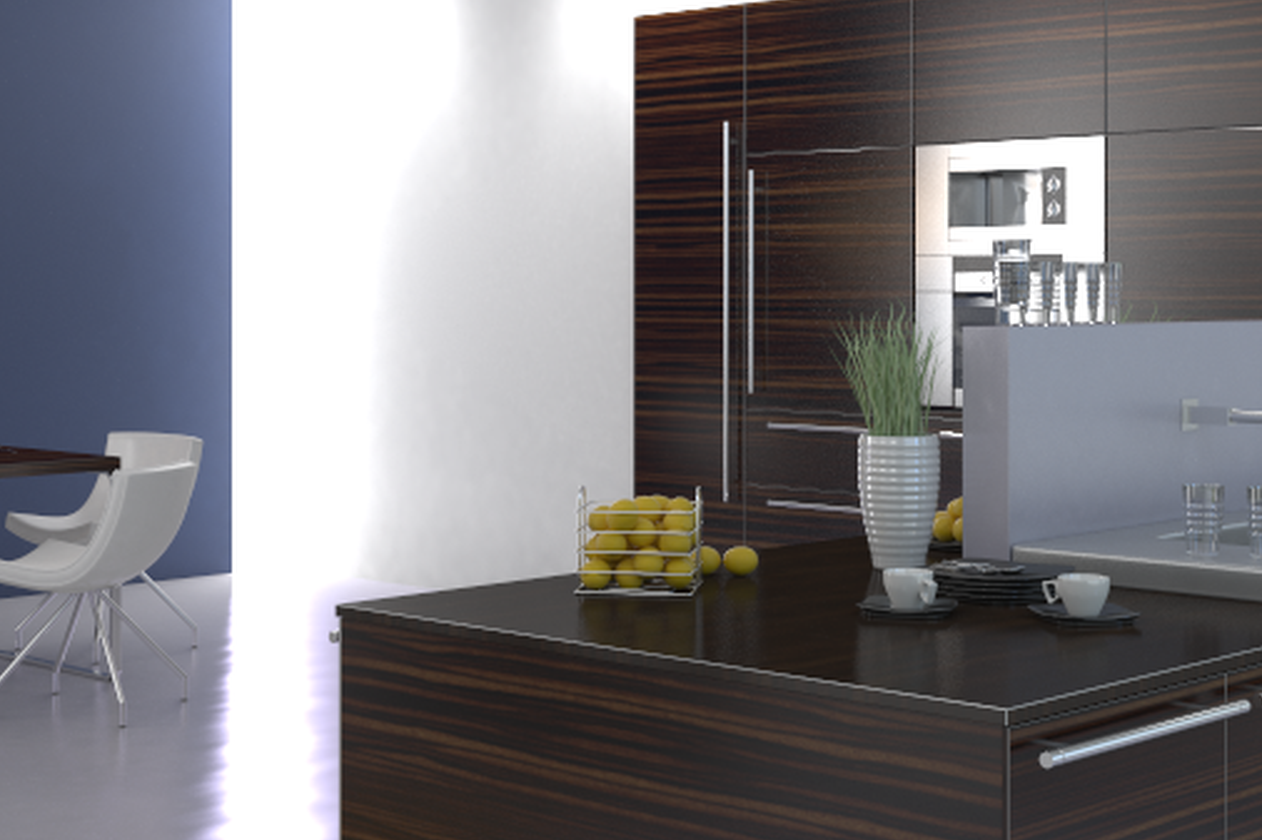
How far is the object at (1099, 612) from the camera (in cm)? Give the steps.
Opposite edges: (1028, 607), (1137, 615)
Real span ≈ 17.1 cm
Span in the image = sqrt((1137 - 1028)^2 + (615 - 607)^2) = 109 px
Focal length ≈ 2210 px
Depth = focal length * real span / span in the image = 2210 * 17.1 / 109 = 346.7 cm
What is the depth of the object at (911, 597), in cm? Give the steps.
Opposite edges: (860, 601), (957, 604)
Real span ≈ 15.4 cm
Span in the image = sqrt((957 - 860)^2 + (604 - 601)^2) = 97 px
Depth = focal length * real span / span in the image = 2210 * 15.4 / 97 = 350.9 cm
